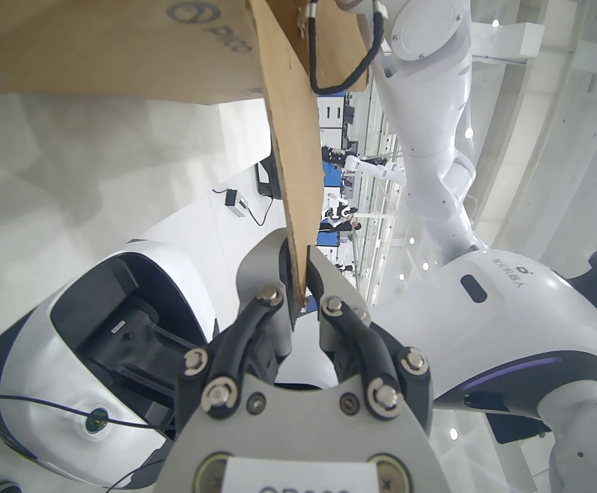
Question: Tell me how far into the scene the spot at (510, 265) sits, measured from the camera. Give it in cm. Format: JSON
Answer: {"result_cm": 37}

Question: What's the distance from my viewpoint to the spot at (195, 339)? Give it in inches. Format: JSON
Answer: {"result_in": 32}

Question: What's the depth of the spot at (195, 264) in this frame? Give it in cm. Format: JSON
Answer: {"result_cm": 135}

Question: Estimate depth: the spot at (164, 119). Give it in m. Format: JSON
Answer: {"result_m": 0.27}

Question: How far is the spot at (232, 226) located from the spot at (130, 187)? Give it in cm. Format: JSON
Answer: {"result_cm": 166}

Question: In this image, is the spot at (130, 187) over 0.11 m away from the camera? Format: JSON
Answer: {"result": true}

